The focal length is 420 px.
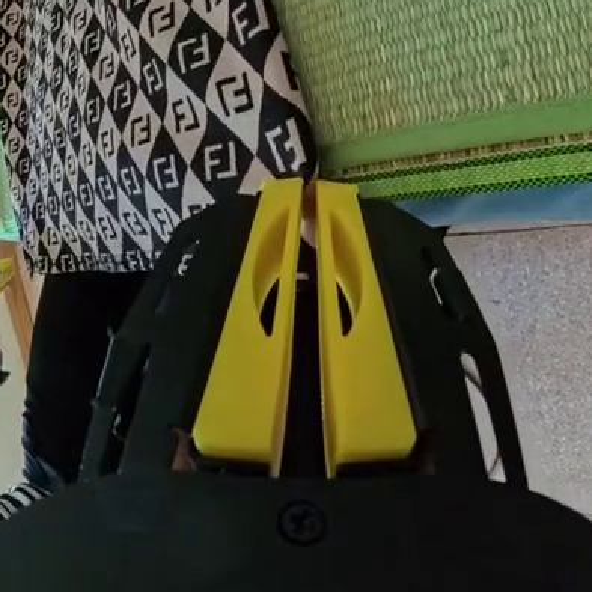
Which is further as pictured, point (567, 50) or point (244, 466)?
point (567, 50)

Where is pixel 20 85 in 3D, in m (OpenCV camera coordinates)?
(-0.421, -0.290, 0.505)

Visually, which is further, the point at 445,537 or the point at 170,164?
the point at 170,164

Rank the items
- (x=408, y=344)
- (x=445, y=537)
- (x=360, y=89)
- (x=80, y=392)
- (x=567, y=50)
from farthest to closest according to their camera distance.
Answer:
(x=80, y=392), (x=360, y=89), (x=567, y=50), (x=408, y=344), (x=445, y=537)

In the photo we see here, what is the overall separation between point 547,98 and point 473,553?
0.145 meters

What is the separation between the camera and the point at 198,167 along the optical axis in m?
0.252

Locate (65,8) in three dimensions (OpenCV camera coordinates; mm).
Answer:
(-270, -308, 364)

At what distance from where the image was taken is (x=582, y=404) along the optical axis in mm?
658

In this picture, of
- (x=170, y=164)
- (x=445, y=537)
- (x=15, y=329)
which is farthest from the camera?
(x=15, y=329)

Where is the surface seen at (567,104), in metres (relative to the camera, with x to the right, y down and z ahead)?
(0.098, -0.063, 0.122)

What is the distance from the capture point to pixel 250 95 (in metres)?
0.206

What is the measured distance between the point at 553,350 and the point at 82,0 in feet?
2.783

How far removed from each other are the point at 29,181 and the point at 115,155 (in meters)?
0.287

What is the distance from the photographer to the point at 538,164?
0.139 metres

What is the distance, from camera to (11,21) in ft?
1.618

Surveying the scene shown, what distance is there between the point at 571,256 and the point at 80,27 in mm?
746

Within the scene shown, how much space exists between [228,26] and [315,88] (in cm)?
7.2

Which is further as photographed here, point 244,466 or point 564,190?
point 564,190

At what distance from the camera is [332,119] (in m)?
0.190

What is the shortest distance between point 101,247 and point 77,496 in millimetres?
378

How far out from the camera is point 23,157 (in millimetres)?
512

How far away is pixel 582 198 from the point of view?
14.0cm

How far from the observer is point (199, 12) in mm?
219
